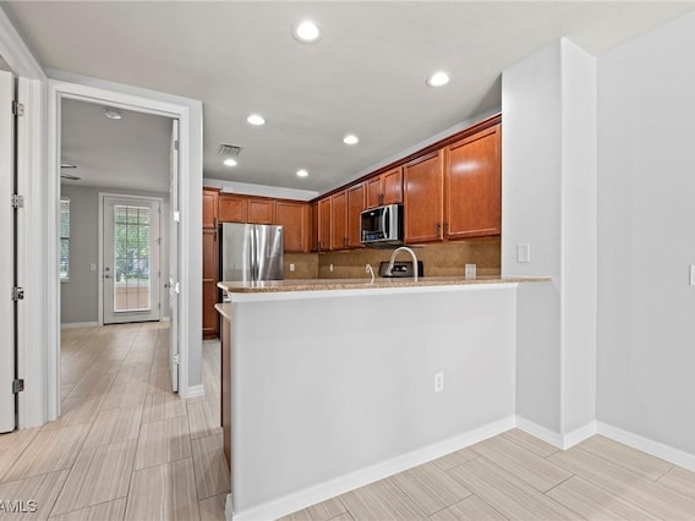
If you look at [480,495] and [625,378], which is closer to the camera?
[480,495]

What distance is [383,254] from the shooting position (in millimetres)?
4673

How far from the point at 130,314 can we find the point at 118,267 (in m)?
0.89

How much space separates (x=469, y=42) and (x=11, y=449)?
3.58 m

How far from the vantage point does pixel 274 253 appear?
532 cm

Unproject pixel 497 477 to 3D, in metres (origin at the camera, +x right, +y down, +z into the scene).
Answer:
(0.75, 1.09, 1.77)

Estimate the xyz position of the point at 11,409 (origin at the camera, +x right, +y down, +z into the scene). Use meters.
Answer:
(-2.13, 0.94, 2.20)

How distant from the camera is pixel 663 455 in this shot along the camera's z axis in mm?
1949

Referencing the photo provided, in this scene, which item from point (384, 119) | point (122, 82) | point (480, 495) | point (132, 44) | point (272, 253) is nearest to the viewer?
point (480, 495)

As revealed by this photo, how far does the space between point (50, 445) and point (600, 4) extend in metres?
3.87

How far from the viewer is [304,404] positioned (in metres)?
1.57

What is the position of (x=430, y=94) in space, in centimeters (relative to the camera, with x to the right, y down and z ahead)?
(65, -131, 277)

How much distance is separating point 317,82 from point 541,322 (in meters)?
2.25

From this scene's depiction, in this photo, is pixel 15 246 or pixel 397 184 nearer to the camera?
pixel 15 246

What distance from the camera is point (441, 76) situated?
2487mm

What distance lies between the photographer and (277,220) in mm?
5563

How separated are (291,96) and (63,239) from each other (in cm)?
533

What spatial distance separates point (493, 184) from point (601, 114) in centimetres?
74

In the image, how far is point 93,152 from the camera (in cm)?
424

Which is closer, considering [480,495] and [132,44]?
[480,495]

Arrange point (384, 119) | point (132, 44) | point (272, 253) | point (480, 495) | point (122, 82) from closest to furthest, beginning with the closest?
point (480, 495) < point (132, 44) < point (122, 82) < point (384, 119) < point (272, 253)

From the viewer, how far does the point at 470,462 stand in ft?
6.21

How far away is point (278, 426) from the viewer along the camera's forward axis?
1.51 metres
